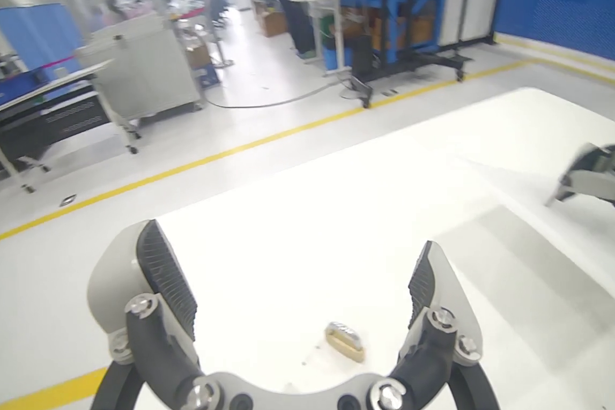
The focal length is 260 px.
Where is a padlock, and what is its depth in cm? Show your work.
Position in the image: (346, 340)
Endpoints: (326, 326), (365, 355)
Apparent span = sqrt((365 - 326)^2 + (355 - 326)^2) = 49 px
Real span: about 5.1 cm
Distance = focal length * real span / apparent span = 260 * 5.1 / 49 = 27.1 cm
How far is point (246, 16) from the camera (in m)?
6.07
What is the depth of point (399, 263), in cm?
34.9
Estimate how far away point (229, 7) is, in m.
6.16
